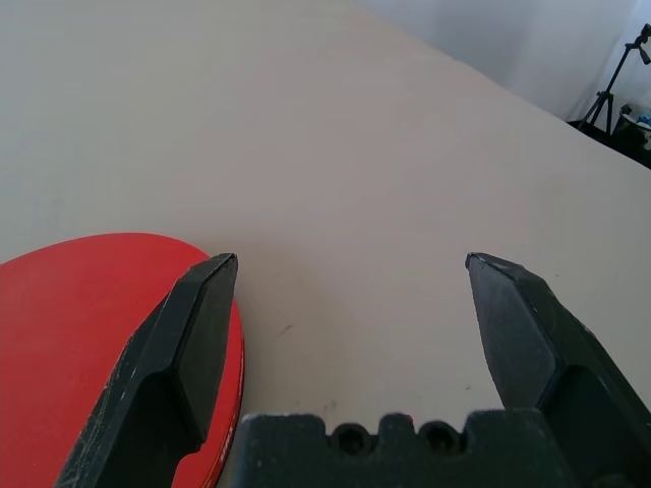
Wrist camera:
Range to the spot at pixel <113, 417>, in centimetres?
Roughly 6.6 cm.
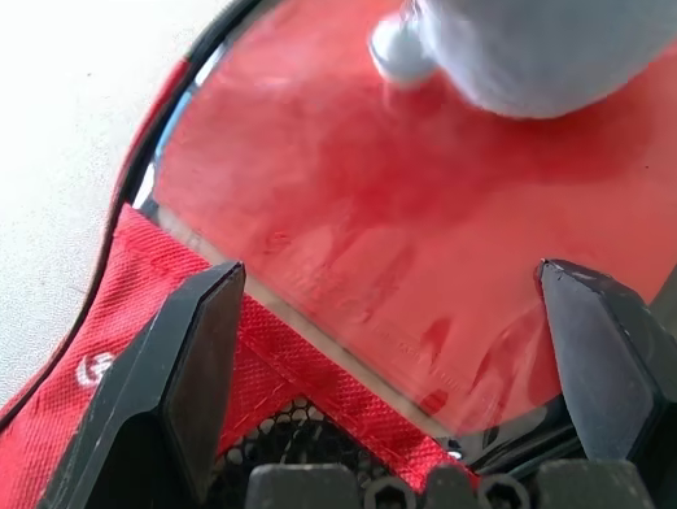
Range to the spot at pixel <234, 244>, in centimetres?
Roughly 14.8 cm.
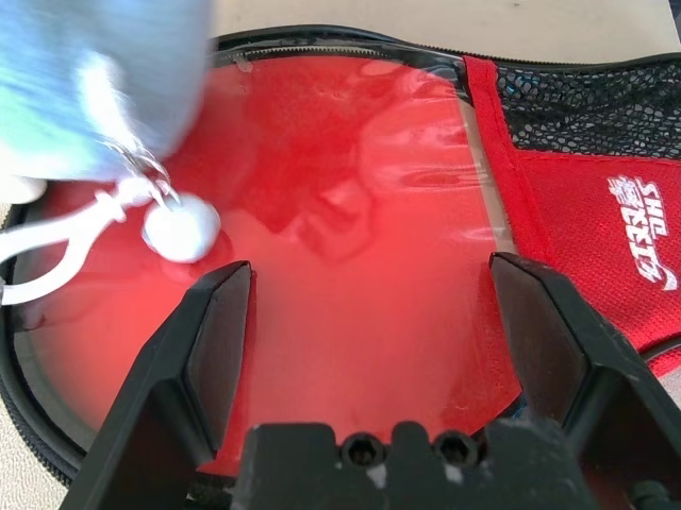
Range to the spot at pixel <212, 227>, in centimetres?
Roughly 12.9 cm.
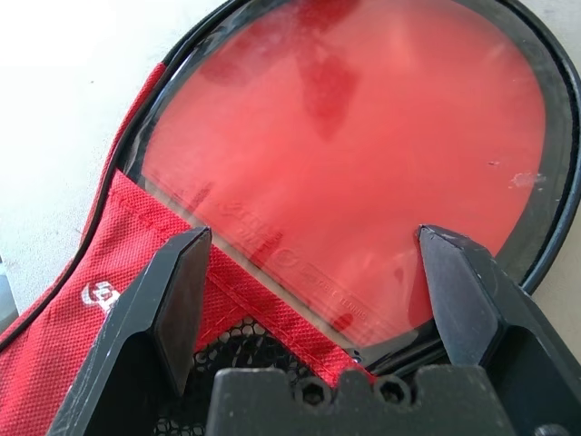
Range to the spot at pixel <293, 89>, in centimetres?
Roughly 15.6 cm.
